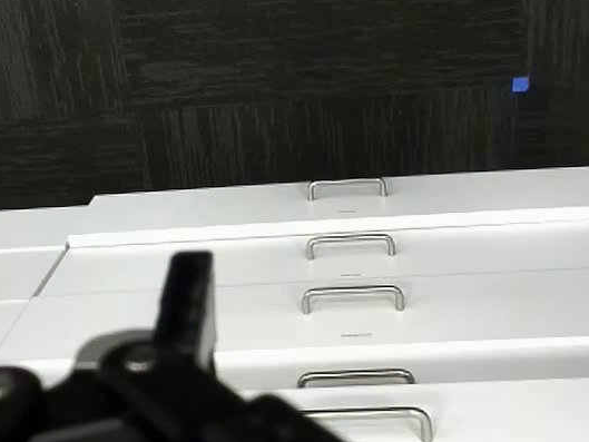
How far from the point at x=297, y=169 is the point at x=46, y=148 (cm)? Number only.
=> 41.8
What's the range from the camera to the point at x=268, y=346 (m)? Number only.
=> 0.846
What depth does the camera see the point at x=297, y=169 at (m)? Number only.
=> 1.339
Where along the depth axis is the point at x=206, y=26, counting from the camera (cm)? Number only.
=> 124.8
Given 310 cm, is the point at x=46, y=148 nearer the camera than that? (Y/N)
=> Y
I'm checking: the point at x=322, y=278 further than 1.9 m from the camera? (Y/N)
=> N
